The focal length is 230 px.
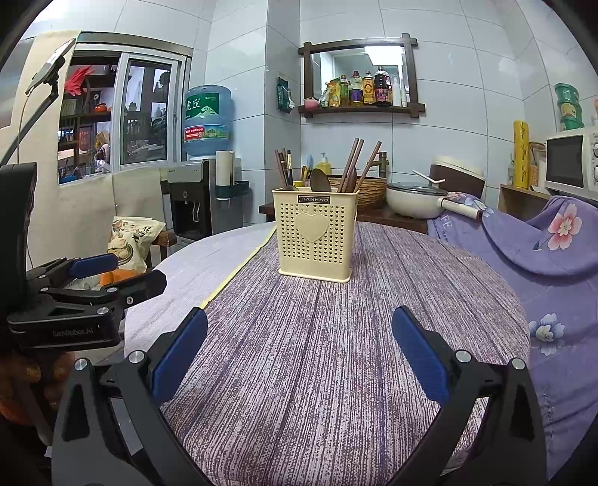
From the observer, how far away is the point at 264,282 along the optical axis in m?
0.40

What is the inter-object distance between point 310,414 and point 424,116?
140.6cm

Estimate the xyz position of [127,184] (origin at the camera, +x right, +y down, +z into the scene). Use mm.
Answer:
(-868, -286, 905)

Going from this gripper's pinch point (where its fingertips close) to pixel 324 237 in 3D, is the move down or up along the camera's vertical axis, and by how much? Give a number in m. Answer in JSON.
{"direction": "up", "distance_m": 0.043}

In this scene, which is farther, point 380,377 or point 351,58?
point 351,58

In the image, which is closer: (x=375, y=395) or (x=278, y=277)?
(x=375, y=395)

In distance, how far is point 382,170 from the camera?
1167mm

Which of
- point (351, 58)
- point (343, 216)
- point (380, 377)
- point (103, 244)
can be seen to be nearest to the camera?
point (380, 377)

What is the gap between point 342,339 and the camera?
0.841 ft

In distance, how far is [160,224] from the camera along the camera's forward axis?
0.66 metres

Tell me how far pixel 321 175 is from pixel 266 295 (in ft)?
0.75

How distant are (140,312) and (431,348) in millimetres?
373

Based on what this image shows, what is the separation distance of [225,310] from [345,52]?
1.58 metres

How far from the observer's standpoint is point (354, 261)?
47.6 centimetres

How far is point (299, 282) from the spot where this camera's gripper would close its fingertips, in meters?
0.27

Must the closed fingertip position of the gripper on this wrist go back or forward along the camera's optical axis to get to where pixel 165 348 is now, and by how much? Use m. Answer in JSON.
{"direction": "back", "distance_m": 0.061}

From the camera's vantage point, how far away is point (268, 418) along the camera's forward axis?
15.5cm

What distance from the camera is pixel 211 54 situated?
3.516 feet

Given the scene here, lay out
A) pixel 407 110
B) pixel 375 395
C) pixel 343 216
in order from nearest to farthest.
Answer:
pixel 375 395, pixel 343 216, pixel 407 110

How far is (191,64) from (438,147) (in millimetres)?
1590

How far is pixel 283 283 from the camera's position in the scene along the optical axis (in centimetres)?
39.4

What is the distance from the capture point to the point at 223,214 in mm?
1145

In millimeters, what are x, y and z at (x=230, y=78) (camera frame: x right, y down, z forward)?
(-402, -958, 1062)

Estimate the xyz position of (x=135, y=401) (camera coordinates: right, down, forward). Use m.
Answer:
(-0.048, 0.047, 0.042)

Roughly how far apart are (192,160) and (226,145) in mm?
201

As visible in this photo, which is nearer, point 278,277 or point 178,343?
point 178,343

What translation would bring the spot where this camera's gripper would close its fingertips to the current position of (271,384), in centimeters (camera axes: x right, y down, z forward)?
(-2.8, 10.4, 6.4)
